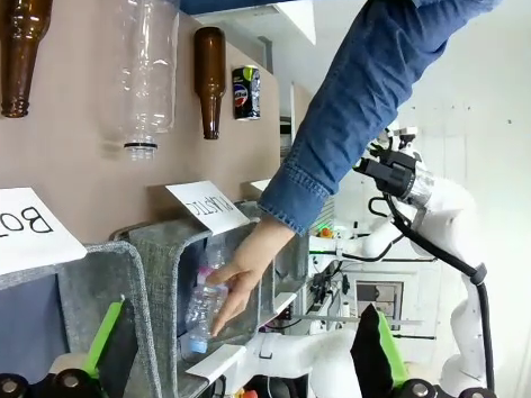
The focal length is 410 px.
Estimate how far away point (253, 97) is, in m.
0.81
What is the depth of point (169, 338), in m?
0.46
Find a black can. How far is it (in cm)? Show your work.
Location: (245, 78)
Edges: (246, 66), (246, 120)
Apparent size = 120 - 66 = 54 px
True size ≈ 11.3 cm
Distance from the camera = focal length × true size / apparent size = 410 × 11.3 / 54 = 85.8 cm
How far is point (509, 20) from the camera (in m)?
2.57
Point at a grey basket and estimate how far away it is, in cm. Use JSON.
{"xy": [93, 282], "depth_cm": 42.6}
